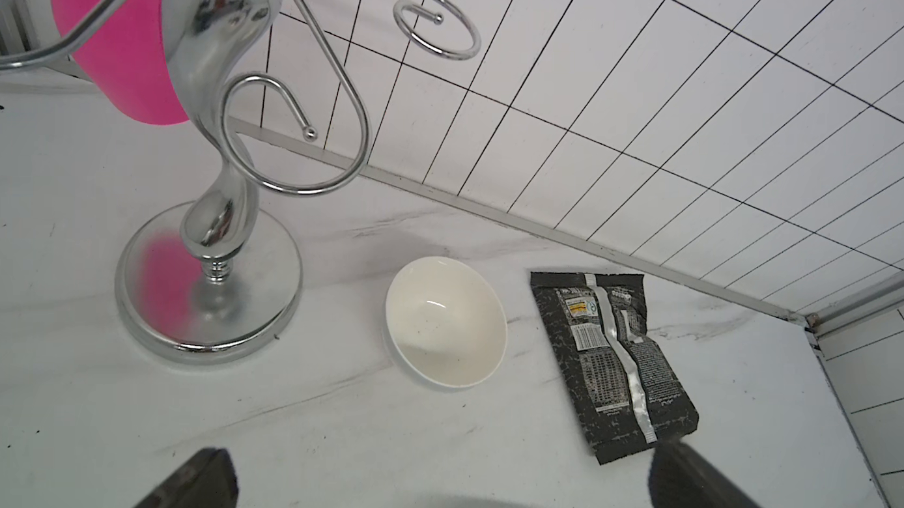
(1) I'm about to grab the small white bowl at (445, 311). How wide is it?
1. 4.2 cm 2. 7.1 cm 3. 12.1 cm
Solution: 3
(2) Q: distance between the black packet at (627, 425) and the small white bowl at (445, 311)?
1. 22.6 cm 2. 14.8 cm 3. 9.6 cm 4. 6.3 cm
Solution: 1
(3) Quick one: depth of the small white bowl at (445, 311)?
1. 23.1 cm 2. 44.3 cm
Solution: 2
